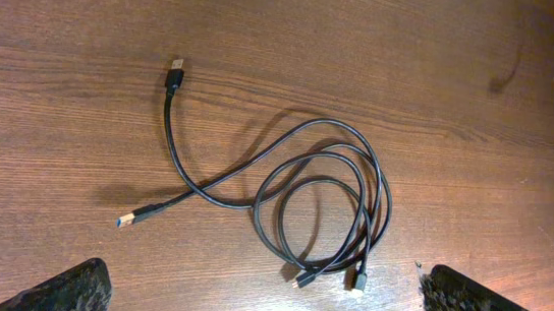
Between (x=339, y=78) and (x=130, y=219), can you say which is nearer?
(x=130, y=219)

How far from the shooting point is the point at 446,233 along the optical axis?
47.8cm

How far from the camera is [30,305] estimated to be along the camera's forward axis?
6.4 centimetres

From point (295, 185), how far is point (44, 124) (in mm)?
247

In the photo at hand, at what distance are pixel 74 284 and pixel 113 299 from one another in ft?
0.823

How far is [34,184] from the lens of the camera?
0.269m

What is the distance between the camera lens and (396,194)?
0.443 meters

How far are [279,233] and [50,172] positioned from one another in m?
0.223

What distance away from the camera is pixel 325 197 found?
0.392 m

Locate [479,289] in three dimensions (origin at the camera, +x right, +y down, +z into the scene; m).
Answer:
(0.048, 0.032, 0.077)

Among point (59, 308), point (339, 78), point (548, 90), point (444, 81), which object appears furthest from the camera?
point (548, 90)

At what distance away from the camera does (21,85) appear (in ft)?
0.892

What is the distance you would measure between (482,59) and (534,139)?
0.618 ft

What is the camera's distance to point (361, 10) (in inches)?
17.51

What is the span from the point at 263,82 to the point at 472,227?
392mm

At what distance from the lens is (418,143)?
1.537ft

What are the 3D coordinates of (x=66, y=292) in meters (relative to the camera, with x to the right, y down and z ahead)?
(-0.047, 0.031, 0.073)

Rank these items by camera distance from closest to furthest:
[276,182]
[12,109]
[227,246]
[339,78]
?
1. [12,109]
2. [227,246]
3. [276,182]
4. [339,78]

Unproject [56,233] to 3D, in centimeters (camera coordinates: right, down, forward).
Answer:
(-18.5, 6.5, 27.2)

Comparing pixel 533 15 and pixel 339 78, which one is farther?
pixel 533 15

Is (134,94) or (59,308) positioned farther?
(134,94)

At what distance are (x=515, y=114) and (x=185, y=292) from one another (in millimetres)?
612

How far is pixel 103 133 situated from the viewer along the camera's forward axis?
0.295m
